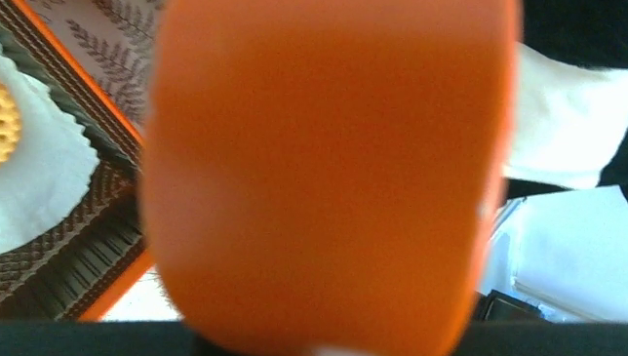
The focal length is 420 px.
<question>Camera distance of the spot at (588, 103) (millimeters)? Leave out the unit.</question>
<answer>393</answer>
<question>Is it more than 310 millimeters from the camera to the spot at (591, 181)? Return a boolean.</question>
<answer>True</answer>
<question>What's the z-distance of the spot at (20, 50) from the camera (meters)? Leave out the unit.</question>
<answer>0.149</answer>
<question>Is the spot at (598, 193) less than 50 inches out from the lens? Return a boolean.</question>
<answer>True</answer>
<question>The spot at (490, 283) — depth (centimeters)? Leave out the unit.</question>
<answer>69.4</answer>
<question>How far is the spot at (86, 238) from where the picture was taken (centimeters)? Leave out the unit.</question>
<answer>20.3</answer>
